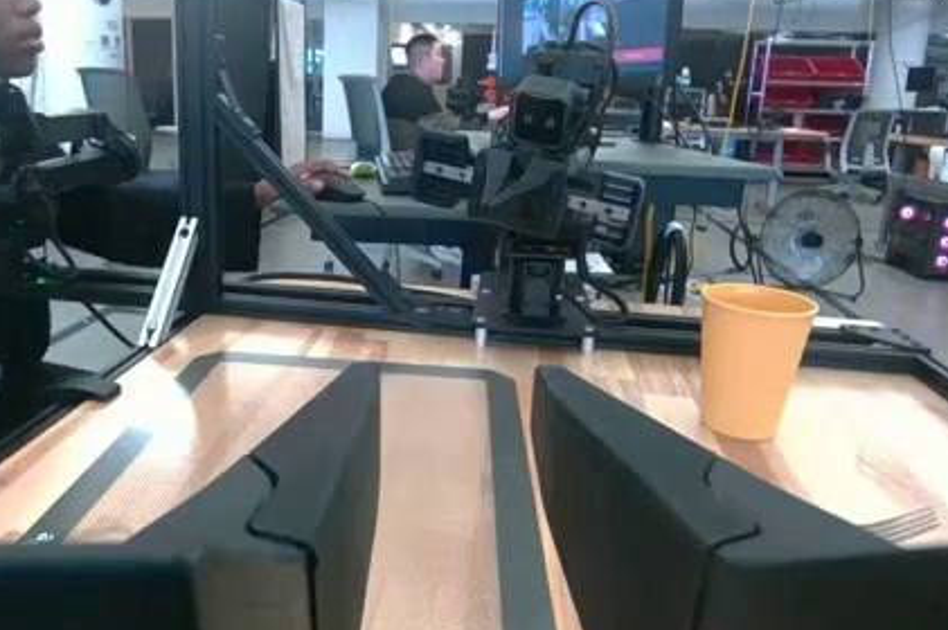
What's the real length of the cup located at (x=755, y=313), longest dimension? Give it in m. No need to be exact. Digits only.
0.12

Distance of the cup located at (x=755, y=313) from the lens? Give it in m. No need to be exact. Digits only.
0.52

